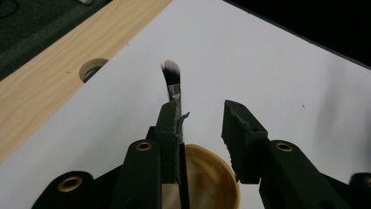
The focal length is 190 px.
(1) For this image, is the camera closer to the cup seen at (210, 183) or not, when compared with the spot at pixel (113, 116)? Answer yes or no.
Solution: yes
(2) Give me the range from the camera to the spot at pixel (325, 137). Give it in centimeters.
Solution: Close to 25.4 centimeters.
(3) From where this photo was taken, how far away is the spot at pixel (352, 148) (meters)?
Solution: The depth is 0.252 meters.
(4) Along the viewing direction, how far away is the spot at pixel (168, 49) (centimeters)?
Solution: Its depth is about 28.3 centimeters.
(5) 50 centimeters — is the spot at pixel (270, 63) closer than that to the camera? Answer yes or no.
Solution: yes
